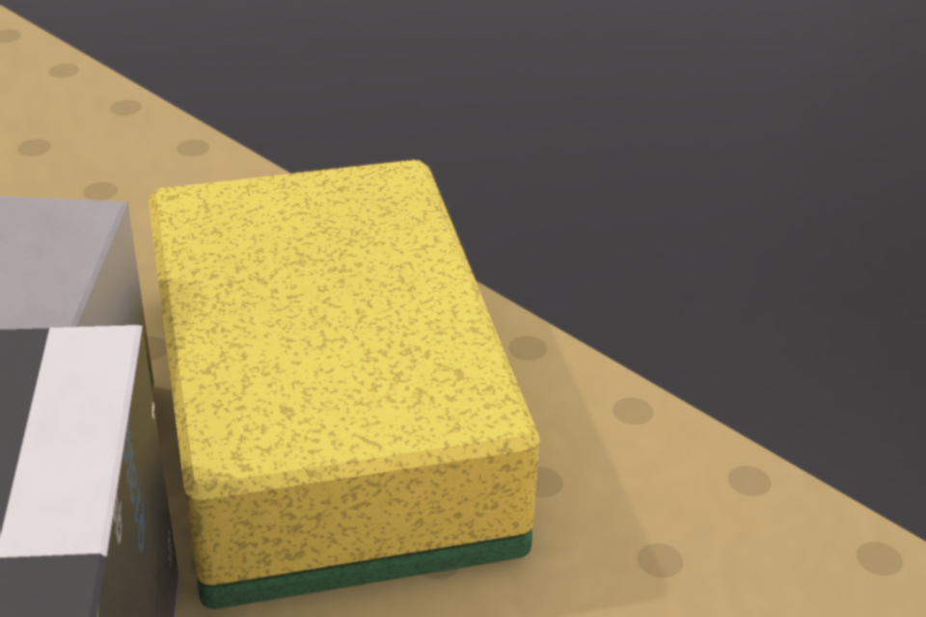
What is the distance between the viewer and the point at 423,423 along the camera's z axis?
0.900ft

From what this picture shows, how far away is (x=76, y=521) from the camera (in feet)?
0.688

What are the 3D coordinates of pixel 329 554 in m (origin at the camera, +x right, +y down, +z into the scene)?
(-0.026, 0.047, 0.277)

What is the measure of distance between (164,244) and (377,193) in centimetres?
5.1

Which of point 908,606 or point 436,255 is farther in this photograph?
point 436,255

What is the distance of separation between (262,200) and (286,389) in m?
0.067

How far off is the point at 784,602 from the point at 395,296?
10.1cm

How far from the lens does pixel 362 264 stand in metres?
0.314

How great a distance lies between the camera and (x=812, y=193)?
2101mm

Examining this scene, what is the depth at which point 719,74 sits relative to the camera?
2.376 metres

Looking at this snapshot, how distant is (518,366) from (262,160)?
4.43 inches

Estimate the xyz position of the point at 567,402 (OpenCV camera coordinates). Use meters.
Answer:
(0.024, 0.021, 0.329)

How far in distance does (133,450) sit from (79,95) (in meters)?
0.227

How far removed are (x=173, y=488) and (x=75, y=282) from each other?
5.3 cm

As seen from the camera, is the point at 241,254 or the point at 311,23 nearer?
the point at 241,254

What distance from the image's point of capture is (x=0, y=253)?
283 millimetres

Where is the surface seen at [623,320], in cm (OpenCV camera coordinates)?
(20.7, 1.6, 185.6)

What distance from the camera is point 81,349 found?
0.240 metres

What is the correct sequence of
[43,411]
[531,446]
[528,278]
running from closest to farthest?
[43,411] → [531,446] → [528,278]

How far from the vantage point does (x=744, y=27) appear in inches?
98.90

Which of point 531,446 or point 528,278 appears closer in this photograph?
point 531,446

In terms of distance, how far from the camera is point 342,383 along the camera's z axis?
0.283 meters

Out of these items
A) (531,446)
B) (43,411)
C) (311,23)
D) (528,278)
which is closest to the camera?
(43,411)
